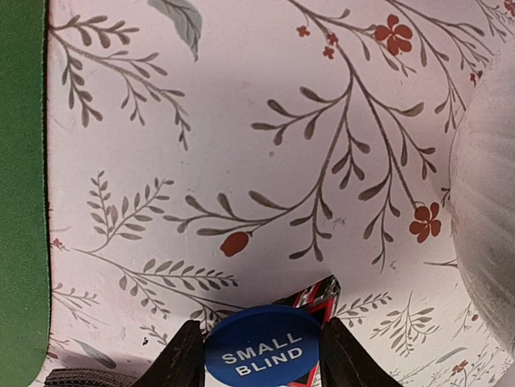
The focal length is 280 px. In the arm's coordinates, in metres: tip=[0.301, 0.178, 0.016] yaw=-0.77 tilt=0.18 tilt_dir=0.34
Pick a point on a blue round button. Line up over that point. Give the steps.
Blue round button: pixel (263, 346)
Spot straight below the gripper: (262, 332)
Offset right in the picture ≈ 0.000 m
Offset up in the picture ≈ -0.003 m
Picture right, in the arm's axes = (cos(yaw), sin(yaw)) = (cos(-0.77), sin(-0.77)) = (0.718, -0.696)
Picture up, in the arm's axes = (-sin(yaw), cos(yaw)) = (0.696, 0.718)
Move = offset right × picture right + offset up × picture up = 0.000 × (0.718, -0.696) + (-0.003) × (0.696, 0.718) = (-0.002, -0.002) m
New position = tip + move = (0.301, 0.178) + (-0.002, -0.002) = (0.299, 0.176) m
Distance to move = √((-0.002)² + (-0.002)²) = 0.003 m
Lined up already (within 0.02 m)? 0.003 < 0.02, so yes
